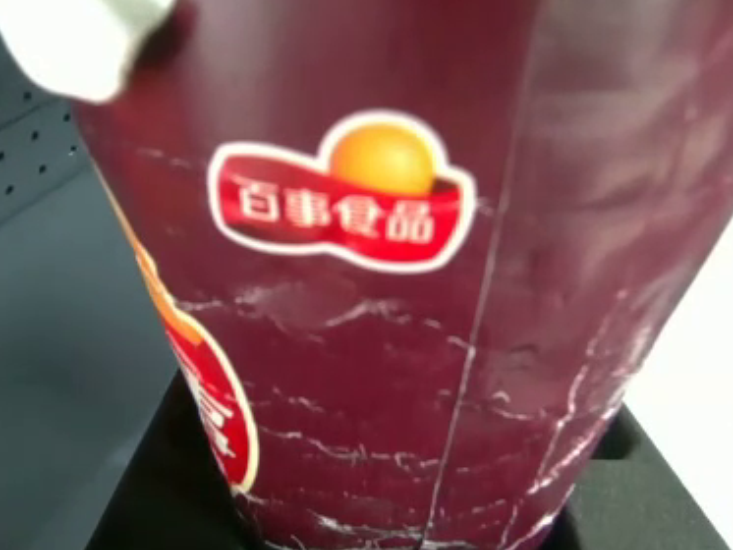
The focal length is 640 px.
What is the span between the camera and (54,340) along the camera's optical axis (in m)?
0.32

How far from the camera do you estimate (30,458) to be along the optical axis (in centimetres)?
27.9

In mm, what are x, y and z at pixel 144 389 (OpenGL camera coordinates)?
(-111, -57, -314)

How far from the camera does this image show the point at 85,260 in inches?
14.29

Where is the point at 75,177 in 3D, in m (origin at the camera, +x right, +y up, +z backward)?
(-0.188, 0.063, -0.407)

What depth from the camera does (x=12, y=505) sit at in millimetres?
264

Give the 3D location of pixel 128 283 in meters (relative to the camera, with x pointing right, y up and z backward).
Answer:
(-0.134, -0.005, -0.358)

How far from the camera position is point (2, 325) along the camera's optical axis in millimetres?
324

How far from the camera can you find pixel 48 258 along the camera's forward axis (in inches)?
14.14

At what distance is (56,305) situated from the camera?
0.34 meters

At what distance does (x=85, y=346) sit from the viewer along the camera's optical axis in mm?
325

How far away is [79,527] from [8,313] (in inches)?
5.07

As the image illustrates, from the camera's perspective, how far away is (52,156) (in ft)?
1.25
